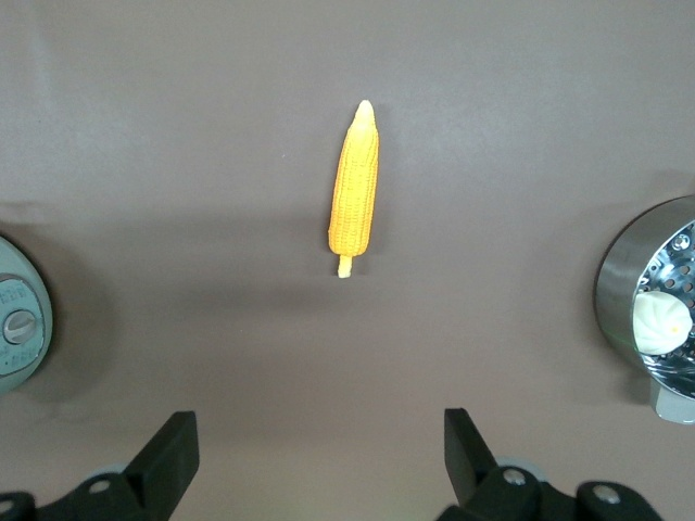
The z-distance from the camera to the corn located at <358, 165> is 47 centimeters.
The lateral and vertical move bringing the gripper in line with the corn located at <358, 165> is 2 centimeters to the right and 13 centimeters up.
